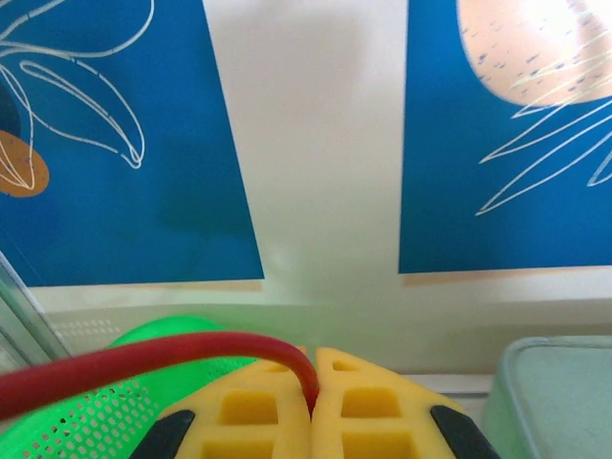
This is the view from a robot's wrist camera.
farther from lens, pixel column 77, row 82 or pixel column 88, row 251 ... Pixel column 88, row 251.
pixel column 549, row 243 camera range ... 12 in.
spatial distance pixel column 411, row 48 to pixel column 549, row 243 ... 8 in.
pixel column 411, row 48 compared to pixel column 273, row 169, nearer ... Pixel column 411, row 48.
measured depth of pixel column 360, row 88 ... 10 in.
